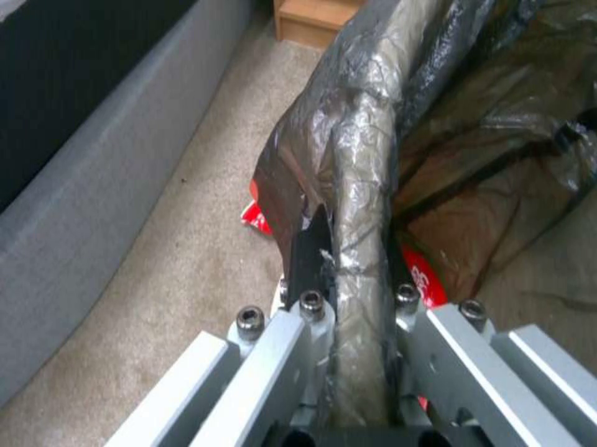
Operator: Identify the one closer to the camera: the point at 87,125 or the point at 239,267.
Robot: the point at 87,125
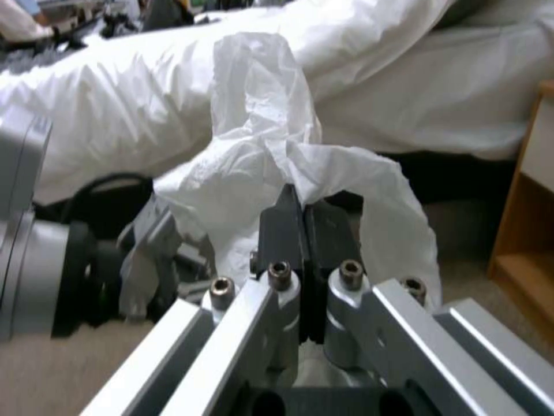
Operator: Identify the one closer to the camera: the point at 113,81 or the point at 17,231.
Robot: the point at 17,231
